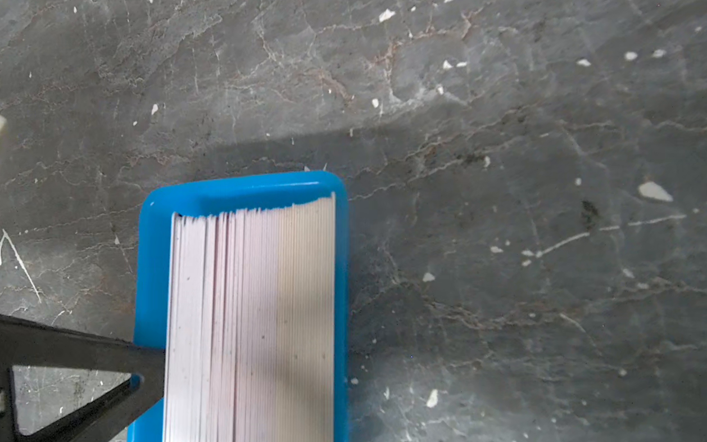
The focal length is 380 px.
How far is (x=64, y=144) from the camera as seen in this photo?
0.763 ft

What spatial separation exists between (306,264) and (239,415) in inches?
2.08

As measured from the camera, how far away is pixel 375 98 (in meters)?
0.182

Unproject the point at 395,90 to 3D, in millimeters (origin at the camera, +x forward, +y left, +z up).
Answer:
(181, -17, 54)

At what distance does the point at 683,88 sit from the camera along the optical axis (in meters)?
0.156

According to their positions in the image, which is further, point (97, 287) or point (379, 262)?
point (97, 287)

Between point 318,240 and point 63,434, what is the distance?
0.111 meters

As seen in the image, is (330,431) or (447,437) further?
(447,437)

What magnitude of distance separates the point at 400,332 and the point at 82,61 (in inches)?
10.38

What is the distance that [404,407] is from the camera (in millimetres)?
157

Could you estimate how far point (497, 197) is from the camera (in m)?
0.163

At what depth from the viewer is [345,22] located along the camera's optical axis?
193 millimetres

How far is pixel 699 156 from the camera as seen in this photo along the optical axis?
151 mm

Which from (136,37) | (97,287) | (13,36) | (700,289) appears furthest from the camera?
(13,36)

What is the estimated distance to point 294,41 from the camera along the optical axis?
19.8 centimetres

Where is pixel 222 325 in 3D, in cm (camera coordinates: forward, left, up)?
(12.5, 4.6, -3.4)

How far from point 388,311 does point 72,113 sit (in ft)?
0.793

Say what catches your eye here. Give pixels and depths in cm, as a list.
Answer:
- cards [250, 344]: 12.1 cm
